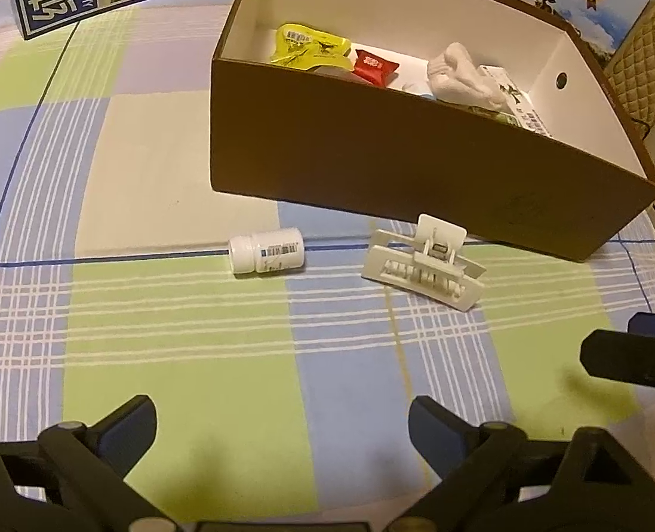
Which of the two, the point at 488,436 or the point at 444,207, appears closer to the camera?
the point at 488,436

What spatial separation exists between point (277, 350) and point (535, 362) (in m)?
0.198

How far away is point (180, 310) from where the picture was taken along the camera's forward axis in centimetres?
27.3

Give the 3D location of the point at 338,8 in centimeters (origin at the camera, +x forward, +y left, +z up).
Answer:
(42.0, -1.8, 27.5)

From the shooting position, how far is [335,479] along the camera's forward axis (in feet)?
0.788

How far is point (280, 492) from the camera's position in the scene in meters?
0.229

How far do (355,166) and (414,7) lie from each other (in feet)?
0.829

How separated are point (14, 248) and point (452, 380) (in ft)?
1.065

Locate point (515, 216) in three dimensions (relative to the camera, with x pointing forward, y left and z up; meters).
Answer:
(0.326, -0.147, 0.040)

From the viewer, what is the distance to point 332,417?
10.22 inches

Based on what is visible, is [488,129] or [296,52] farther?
[296,52]

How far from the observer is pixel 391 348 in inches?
11.51

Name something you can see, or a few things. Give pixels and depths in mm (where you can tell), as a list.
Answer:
- white pill bottle [266,252]: 284 mm
- brown box [414,178]: 299 mm
- quilted chair [654,53]

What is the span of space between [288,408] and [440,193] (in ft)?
0.593

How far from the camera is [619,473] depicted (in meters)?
0.069

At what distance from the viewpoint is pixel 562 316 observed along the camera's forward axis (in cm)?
34.0

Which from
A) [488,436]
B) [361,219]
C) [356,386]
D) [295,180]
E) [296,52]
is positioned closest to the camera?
[488,436]

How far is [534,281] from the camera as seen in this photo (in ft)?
1.151
